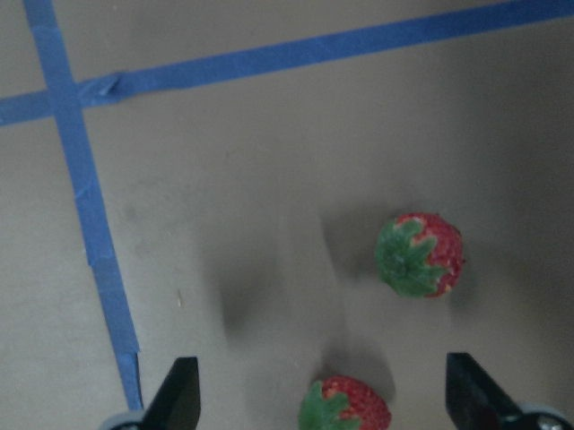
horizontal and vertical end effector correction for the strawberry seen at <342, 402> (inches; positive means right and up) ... [+0.3, -0.4]
